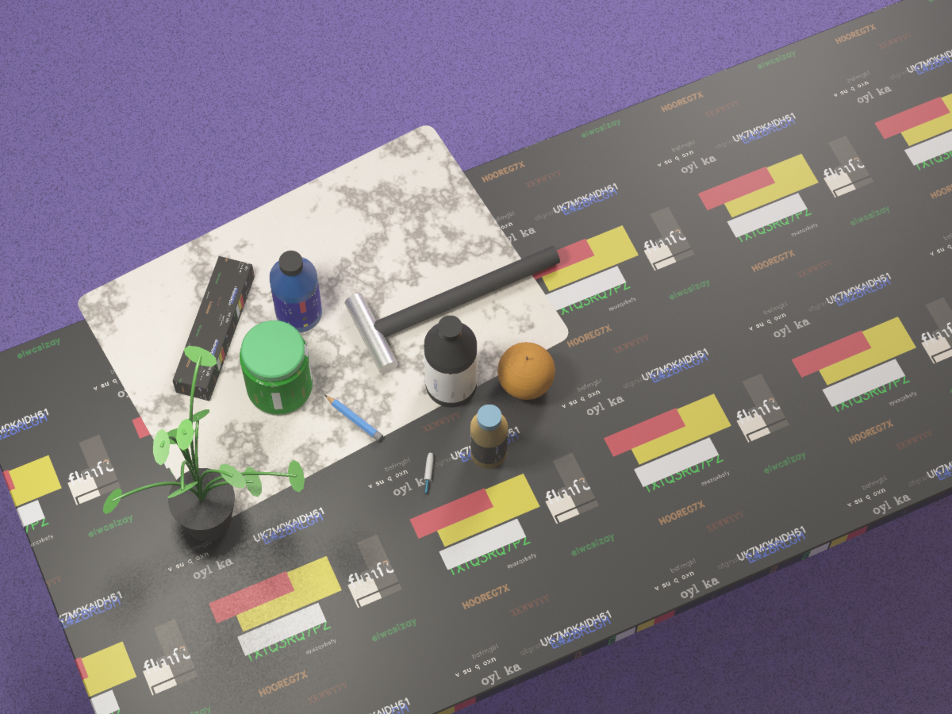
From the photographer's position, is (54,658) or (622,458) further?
(54,658)

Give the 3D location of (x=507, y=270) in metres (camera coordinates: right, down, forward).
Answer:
(0.041, -0.114, 2.886)

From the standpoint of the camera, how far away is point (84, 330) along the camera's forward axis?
9.438 ft

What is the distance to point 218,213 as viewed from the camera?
3.66 m

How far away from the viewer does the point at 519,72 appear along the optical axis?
12.388 feet

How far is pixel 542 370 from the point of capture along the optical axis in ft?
9.13

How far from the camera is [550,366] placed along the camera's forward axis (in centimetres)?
279.6

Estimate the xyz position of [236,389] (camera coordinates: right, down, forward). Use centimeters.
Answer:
(-31.1, 4.2, 284.1)

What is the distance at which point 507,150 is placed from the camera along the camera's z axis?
371.0cm

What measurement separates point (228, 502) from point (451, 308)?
40.8 centimetres

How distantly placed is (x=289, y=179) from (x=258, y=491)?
1152 millimetres

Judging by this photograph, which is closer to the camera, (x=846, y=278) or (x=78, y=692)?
(x=846, y=278)

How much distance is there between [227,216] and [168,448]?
127.3cm

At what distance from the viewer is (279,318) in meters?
2.86

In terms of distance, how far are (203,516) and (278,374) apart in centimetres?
19.9

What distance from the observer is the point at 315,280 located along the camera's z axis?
2793 millimetres

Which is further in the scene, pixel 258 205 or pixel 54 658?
pixel 258 205

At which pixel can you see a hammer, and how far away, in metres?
(437, 305), 2.866 metres
